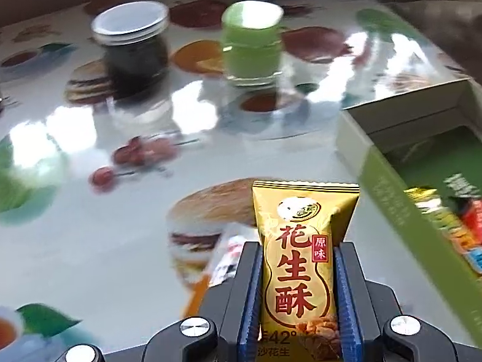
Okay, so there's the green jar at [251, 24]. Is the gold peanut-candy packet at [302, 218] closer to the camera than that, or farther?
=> closer
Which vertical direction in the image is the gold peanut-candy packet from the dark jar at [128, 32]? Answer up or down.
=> down
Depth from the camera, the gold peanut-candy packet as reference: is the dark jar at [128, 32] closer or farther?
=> farther
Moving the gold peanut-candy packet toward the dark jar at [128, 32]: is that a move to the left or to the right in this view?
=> left
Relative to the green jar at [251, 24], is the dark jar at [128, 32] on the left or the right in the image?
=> left
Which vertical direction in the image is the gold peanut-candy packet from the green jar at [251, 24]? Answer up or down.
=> down
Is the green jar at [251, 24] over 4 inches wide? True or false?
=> false
